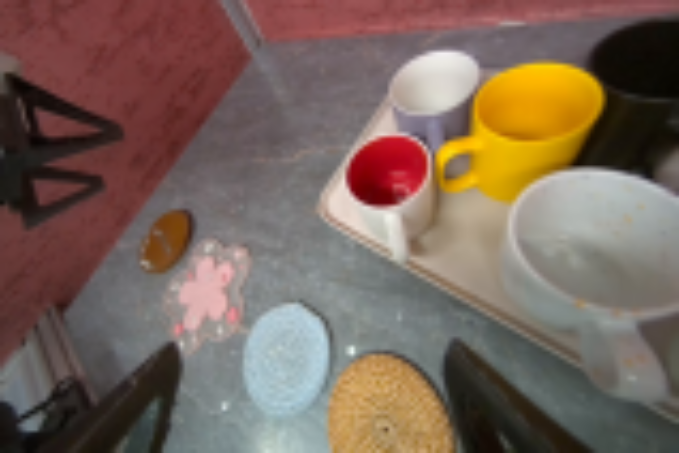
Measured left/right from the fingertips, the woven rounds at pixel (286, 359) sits 2.2 centimetres left.
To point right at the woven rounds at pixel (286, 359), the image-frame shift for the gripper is down.
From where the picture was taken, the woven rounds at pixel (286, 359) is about 29.7 centimetres away.
